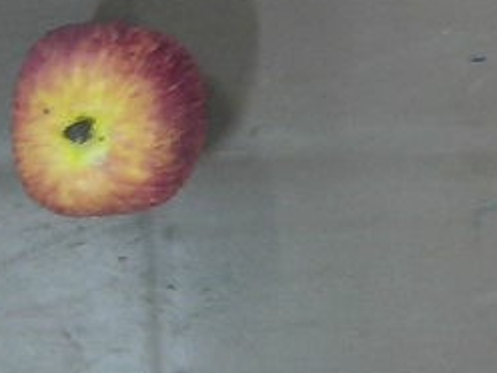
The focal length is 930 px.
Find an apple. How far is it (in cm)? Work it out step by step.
Position in the image: (111, 95)
Opposite edges: (13, 119), (205, 119)
Size in pixels = 205 − 13 = 192 px
Actual size ≈ 6.4 cm
Depth = focal length × actual size / size in pixels = 930 × 6.4 / 192 = 31.0 cm
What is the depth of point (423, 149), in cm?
36.7
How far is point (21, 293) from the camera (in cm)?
37.4
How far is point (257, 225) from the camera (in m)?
0.370
